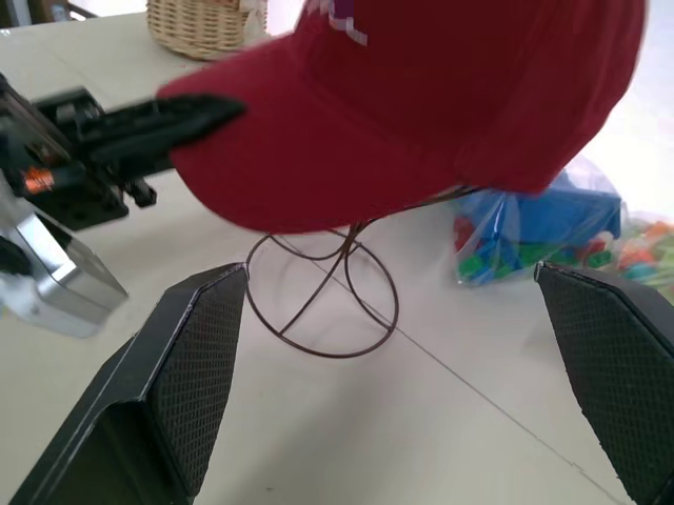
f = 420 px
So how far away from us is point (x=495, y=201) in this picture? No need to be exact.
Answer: ~41 centimetres
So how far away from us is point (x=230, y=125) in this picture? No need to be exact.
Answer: ~21 centimetres
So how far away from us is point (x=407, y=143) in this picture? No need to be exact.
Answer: ~20 centimetres
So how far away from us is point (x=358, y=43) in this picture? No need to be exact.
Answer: ~19 centimetres
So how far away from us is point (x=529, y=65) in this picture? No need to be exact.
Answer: ~18 centimetres
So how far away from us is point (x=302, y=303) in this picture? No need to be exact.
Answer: ~40 centimetres
